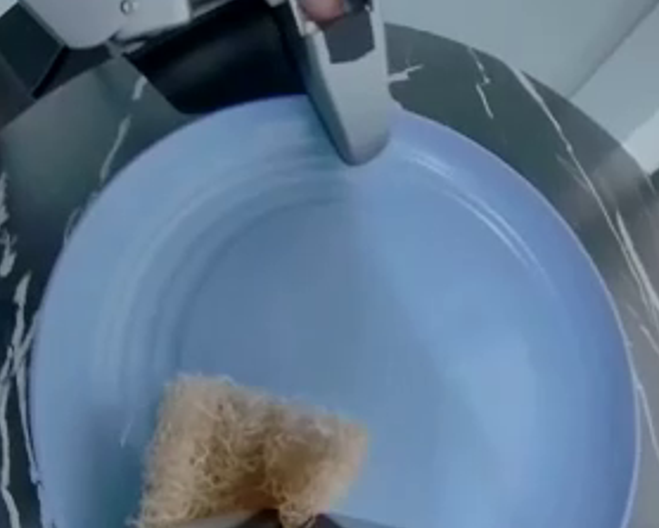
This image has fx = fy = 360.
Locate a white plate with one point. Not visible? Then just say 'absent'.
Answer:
absent
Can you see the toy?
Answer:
no
